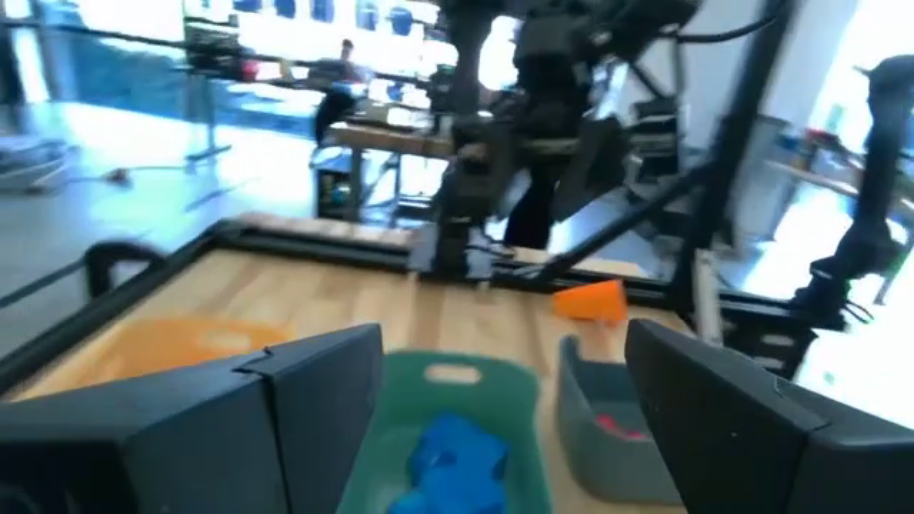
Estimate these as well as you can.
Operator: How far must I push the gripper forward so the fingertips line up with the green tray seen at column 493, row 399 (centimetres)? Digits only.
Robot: 24.5
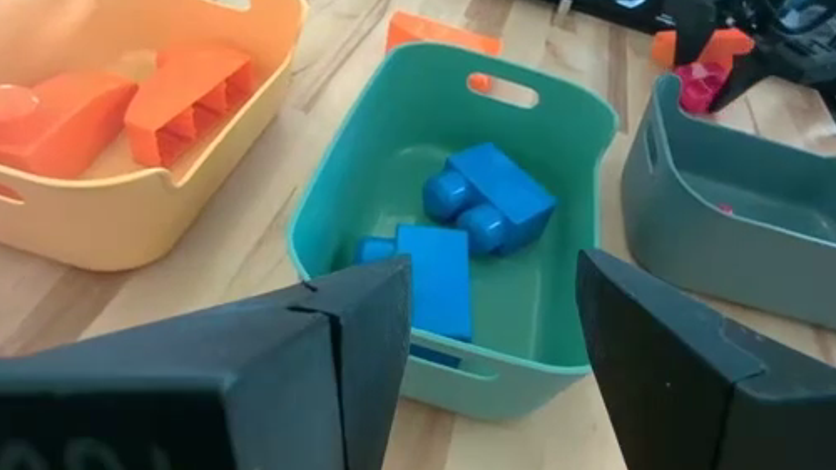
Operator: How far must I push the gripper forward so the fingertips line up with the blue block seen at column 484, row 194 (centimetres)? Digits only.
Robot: 20.6
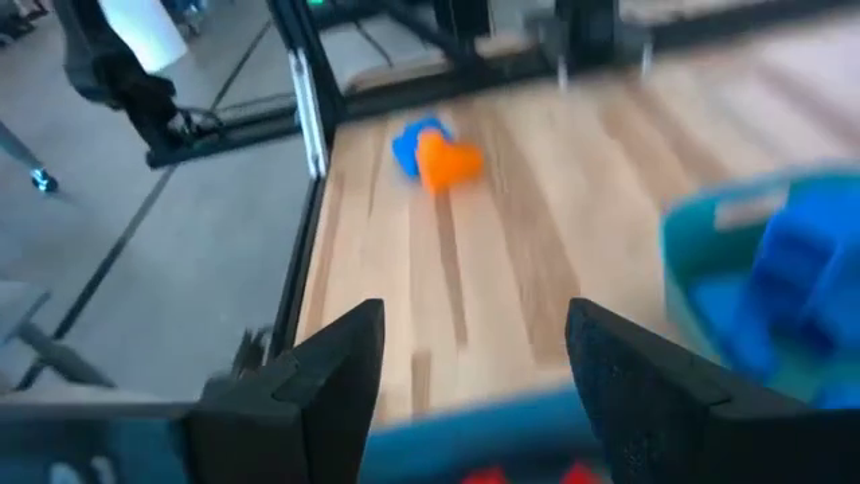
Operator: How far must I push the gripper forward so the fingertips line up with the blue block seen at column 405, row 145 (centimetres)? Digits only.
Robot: 39.8
